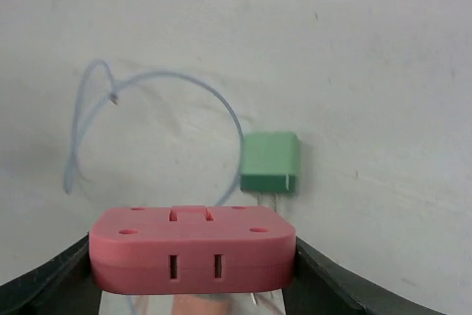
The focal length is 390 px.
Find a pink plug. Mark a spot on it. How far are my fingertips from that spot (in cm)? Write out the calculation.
Where the fingertips would meet: pixel (193, 243), depth ≈ 14.9 cm
Pink plug: pixel (147, 250), depth ≈ 10.8 cm
Ahead = object depth − fingertip depth = 10.8 − 14.9 = -4.1 cm
Right of the fingertips ≈ -1.2 cm
Down from the fingertips ≈ -0.3 cm
Straight-line distance = √(ahead² + right² + down²) = √((-4.1)² + (-1.2)² + (-0.3)²) = 4.3 cm
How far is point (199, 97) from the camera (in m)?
0.338
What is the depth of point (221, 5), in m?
0.336
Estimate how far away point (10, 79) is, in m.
0.426
